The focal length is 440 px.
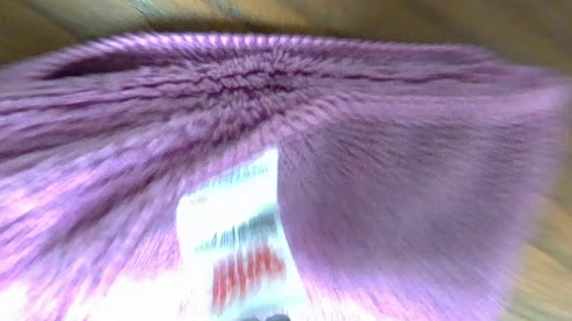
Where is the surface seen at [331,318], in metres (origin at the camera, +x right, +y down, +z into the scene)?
(0.014, 0.051, 0.141)

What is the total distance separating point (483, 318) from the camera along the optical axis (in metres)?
0.159

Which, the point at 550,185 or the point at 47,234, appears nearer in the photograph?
the point at 47,234

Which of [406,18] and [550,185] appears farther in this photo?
[550,185]

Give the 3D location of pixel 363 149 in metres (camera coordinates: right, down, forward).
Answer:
(0.022, -0.003, 0.131)

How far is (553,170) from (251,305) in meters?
0.102

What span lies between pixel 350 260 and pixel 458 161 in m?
0.044

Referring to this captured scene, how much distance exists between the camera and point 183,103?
0.121 m

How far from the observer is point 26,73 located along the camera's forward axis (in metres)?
0.117

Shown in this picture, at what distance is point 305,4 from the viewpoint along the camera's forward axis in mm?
120

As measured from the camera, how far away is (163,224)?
4.96 inches

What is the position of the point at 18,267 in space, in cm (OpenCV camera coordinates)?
(-7.7, 3.1, 12.1)

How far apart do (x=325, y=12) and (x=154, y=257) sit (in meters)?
0.084

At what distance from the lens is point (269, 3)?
120 mm

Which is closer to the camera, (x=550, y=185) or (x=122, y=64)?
(x=122, y=64)

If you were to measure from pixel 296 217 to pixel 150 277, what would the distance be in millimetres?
48

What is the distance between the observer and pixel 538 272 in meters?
0.155

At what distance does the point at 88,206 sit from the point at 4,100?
0.116 feet

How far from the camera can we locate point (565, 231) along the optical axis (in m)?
0.150

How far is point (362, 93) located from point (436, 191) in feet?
0.133

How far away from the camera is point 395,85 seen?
12.5 cm
